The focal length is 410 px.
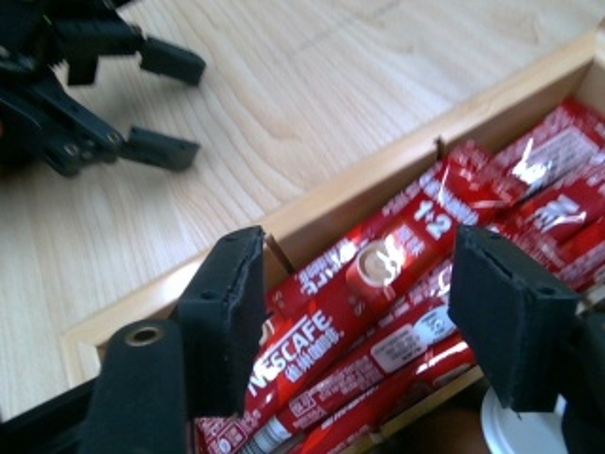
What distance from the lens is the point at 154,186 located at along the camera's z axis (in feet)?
0.868

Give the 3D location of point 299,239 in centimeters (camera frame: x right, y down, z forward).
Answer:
(-0.1, 0.4, 14.7)

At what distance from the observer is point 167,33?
333 millimetres

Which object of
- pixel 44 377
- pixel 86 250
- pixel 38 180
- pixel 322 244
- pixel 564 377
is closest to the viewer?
pixel 564 377

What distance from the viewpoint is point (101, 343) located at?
14.1cm

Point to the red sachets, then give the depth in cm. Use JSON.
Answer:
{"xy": [532, 203], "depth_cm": 14.8}

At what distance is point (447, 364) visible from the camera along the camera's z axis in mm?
125

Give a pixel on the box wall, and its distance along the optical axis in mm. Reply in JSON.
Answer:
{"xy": [350, 203], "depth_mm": 145}

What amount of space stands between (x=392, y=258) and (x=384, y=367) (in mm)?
36

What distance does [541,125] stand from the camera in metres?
0.158

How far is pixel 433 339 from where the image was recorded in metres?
0.126

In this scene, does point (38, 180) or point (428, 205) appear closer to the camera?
point (428, 205)

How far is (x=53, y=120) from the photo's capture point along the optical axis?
0.219 metres

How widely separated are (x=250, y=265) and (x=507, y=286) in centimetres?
5.0

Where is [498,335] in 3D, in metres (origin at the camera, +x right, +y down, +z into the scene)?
(0.037, 0.020, 0.075)

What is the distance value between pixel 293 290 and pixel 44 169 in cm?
23.4

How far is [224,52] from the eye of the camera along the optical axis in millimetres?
307

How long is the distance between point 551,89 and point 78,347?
0.635 feet

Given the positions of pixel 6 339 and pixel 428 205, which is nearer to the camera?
pixel 428 205
